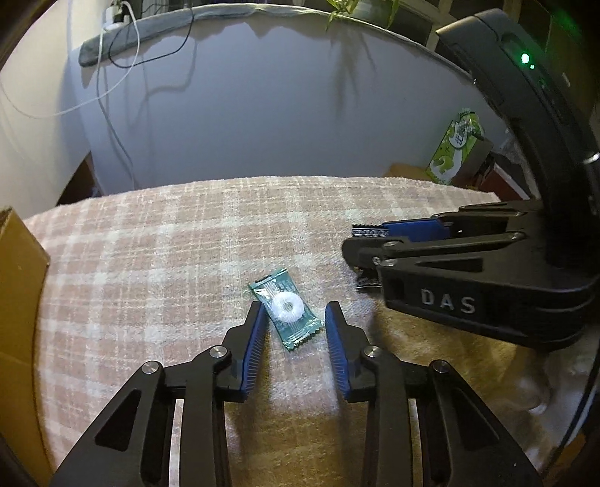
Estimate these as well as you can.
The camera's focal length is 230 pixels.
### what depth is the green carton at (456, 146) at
585 mm

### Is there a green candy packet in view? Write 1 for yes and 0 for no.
1

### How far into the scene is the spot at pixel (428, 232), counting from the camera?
133 mm

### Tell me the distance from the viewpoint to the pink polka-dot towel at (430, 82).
I can't see the pink polka-dot towel here.

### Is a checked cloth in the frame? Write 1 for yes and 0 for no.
1

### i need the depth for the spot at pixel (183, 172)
593 mm

